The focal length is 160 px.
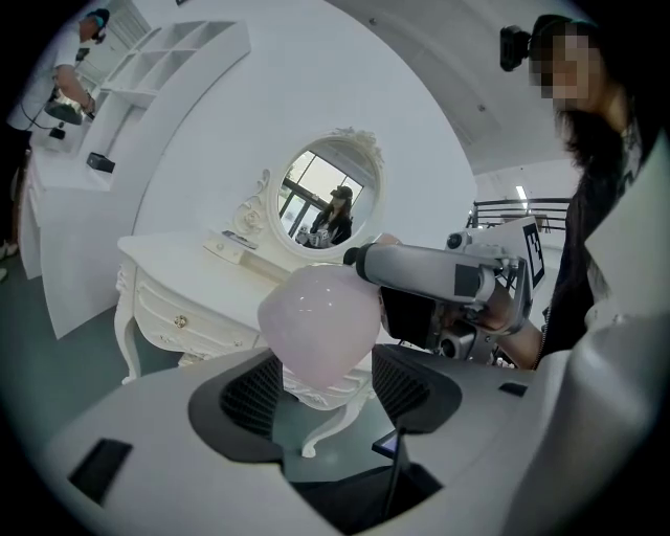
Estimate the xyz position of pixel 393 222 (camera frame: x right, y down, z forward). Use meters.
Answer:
(0.311, -0.234, 0.782)

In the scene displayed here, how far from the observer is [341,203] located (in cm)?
74.8

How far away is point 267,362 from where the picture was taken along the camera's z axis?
2.84 inches

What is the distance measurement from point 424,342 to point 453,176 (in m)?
1.199

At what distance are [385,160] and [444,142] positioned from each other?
0.543m

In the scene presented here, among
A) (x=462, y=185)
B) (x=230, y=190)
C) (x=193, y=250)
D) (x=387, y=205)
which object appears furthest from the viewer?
(x=462, y=185)

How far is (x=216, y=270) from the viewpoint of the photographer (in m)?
0.456

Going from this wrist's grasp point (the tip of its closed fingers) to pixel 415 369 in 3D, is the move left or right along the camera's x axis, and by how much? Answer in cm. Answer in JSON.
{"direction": "right", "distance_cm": 2.8}

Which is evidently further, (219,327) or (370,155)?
(370,155)

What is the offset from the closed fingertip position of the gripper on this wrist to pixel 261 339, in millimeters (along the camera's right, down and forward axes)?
(-197, 138, 262)

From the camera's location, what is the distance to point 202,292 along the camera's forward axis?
33.5 cm

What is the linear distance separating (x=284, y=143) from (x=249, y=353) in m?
0.832

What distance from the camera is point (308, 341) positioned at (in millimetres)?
79

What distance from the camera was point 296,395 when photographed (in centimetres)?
40.8

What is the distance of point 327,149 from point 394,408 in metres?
0.880

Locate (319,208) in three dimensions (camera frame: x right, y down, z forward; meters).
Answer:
(-0.066, -0.281, 0.732)

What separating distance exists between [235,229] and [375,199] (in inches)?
26.94

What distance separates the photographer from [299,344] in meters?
0.079

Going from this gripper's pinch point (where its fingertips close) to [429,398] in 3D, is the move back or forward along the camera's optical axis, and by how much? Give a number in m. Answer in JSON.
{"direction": "back", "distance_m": 0.068}

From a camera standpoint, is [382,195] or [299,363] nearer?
[299,363]

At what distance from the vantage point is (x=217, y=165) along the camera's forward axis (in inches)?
22.88

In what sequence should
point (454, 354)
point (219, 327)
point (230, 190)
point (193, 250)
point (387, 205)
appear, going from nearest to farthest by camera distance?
point (454, 354) < point (219, 327) < point (193, 250) < point (230, 190) < point (387, 205)

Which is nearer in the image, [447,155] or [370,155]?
[370,155]

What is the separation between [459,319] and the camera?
0.394 feet

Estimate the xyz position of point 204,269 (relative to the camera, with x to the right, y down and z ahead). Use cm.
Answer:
(-40.8, 0.8, 42.0)

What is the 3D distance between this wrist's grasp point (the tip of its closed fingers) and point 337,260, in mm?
656

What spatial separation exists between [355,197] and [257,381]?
2.675ft
